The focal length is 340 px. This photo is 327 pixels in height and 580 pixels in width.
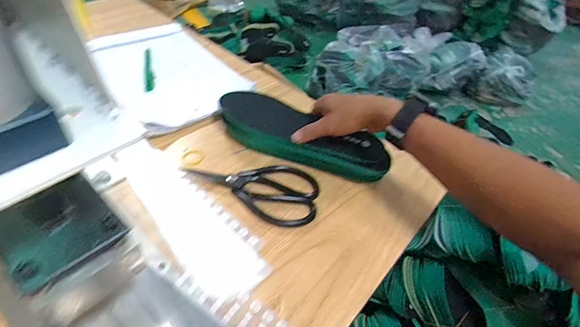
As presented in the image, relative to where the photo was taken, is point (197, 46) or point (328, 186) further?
point (197, 46)

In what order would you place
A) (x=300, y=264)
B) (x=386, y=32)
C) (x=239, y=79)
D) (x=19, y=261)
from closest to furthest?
(x=19, y=261) < (x=300, y=264) < (x=239, y=79) < (x=386, y=32)

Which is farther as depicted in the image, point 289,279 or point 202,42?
point 202,42

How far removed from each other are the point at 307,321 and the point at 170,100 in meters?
0.412

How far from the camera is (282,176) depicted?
0.475 meters

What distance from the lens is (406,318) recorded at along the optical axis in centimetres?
88.9

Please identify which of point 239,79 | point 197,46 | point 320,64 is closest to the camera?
point 239,79

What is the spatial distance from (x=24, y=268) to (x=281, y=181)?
0.303m

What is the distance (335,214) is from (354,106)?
142 mm

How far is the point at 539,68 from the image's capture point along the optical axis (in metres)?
2.105

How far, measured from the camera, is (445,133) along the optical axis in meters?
0.382

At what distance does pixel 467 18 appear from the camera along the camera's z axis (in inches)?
95.02

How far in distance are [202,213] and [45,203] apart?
19.4 centimetres

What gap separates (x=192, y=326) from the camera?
32.8 centimetres

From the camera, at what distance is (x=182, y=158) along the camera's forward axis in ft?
1.584

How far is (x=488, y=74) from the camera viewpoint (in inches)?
80.36

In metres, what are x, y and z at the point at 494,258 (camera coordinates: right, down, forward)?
(0.439, 0.205, 0.746)

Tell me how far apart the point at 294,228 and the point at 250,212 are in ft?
0.193

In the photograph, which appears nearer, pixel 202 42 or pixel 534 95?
pixel 202 42

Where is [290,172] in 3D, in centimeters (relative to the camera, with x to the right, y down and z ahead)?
(0.0, 1.3, 48.2)

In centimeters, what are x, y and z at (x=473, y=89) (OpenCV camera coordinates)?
(113.4, -46.1, 215.2)

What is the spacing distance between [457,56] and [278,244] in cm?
213.7

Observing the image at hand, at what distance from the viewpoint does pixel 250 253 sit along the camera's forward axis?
39.1 centimetres
